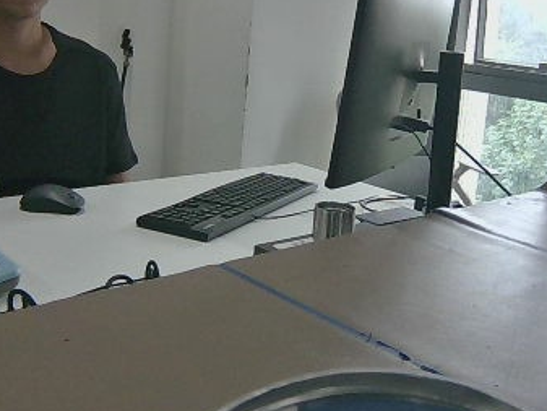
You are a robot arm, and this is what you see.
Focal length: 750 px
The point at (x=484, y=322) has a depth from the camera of 73.9 cm.
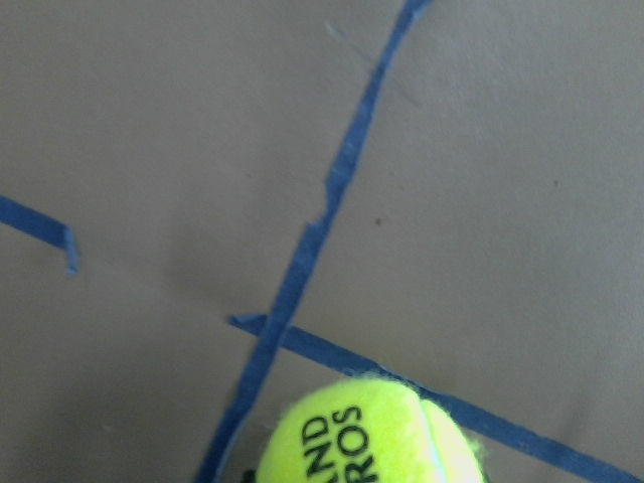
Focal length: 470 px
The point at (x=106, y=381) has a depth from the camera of 19.0 cm.
